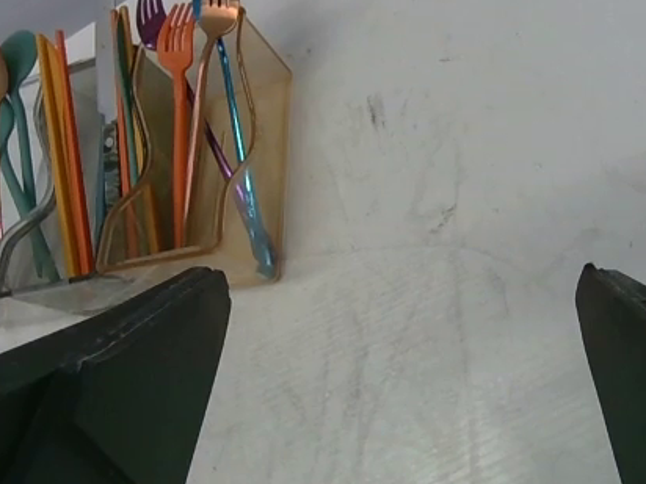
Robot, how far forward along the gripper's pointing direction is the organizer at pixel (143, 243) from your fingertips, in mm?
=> 136
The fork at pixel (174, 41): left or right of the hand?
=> left
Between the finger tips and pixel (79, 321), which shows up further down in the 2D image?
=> pixel (79, 321)
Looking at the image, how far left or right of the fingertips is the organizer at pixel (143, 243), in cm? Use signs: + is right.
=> -15.4
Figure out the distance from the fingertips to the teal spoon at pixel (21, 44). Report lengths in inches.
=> 15.8
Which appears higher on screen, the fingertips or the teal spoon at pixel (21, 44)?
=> the teal spoon at pixel (21, 44)
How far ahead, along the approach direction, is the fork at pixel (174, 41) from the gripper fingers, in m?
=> 0.234
